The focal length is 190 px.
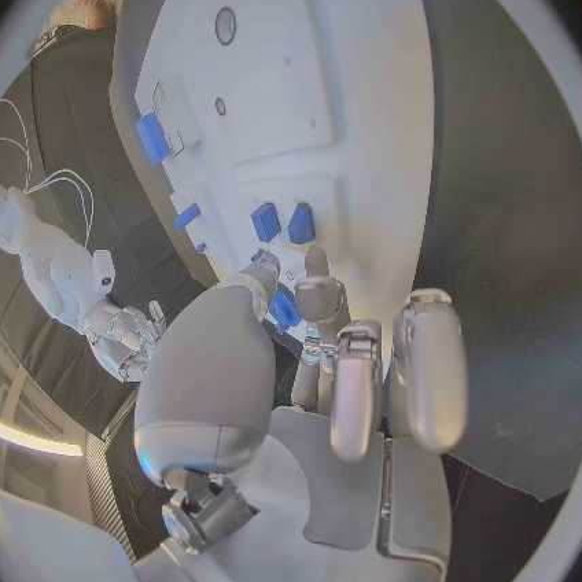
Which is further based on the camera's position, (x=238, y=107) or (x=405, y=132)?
(x=238, y=107)

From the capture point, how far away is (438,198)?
7.6 cm

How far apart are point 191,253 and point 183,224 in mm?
323

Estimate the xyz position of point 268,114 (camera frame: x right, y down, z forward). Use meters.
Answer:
(-0.014, -0.090, 0.099)

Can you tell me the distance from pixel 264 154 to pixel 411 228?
0.104 metres

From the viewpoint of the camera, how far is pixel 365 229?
114mm

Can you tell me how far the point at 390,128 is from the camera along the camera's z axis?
0.071 meters

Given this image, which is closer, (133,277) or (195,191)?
(195,191)

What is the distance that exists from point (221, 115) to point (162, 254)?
1231 mm

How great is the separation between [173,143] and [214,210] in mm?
87

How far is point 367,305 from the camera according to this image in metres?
0.152

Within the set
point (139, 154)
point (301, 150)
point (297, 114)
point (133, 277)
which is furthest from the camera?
point (133, 277)

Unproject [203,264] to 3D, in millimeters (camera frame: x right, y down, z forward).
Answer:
(-237, -61, 477)

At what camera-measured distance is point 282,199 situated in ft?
0.454

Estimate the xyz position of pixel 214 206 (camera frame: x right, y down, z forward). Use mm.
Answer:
(-99, -90, 225)

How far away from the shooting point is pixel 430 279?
0.334 ft

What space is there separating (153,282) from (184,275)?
25.4 centimetres

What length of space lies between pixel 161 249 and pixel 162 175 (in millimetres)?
933

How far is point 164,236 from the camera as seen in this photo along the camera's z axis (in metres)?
1.025

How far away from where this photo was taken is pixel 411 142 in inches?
2.71

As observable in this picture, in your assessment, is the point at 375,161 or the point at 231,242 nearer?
the point at 375,161

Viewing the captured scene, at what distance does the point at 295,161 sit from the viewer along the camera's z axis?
117 mm

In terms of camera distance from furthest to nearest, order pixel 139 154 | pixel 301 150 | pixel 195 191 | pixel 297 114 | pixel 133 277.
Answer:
pixel 133 277 > pixel 139 154 > pixel 195 191 > pixel 301 150 > pixel 297 114
